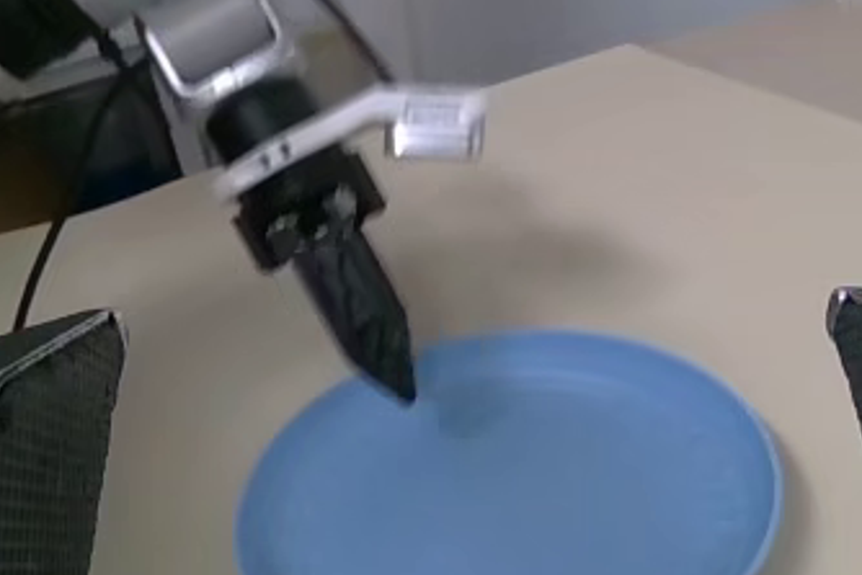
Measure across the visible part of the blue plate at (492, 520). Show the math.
Real size ≈ 18.1 cm
Opposite edges: (236, 520), (778, 520)
Size in pixels = 778 - 236 = 542 px
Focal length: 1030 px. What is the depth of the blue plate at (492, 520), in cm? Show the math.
Distance = focal length * real size / size in pixels = 1030 * 18.1 / 542 = 34.4 cm
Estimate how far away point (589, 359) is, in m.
0.41
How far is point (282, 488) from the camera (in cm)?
38.6
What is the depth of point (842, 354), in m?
0.10
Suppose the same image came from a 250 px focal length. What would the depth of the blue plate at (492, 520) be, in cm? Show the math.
Distance = focal length * real size / size in pixels = 250 * 18.1 / 542 = 8.3 cm
